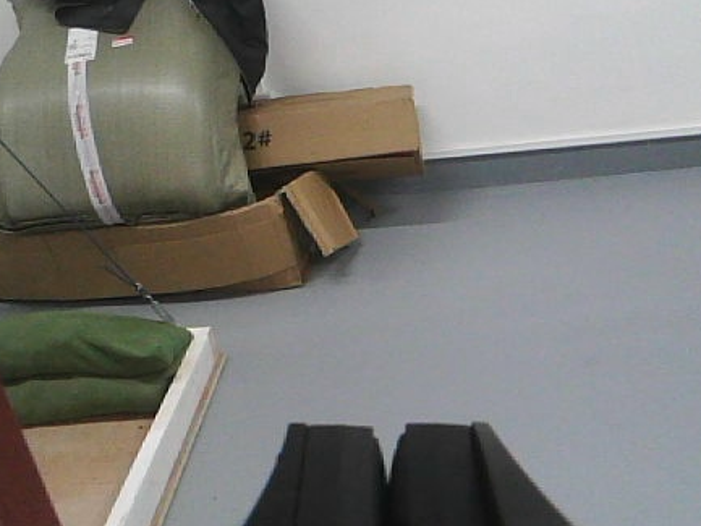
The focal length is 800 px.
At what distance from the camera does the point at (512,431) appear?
146.9 cm
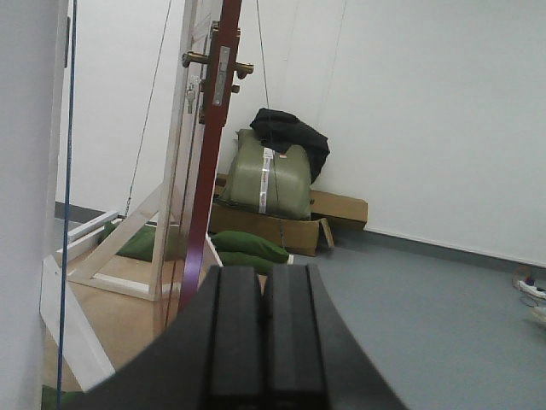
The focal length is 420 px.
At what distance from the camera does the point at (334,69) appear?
326.6 cm
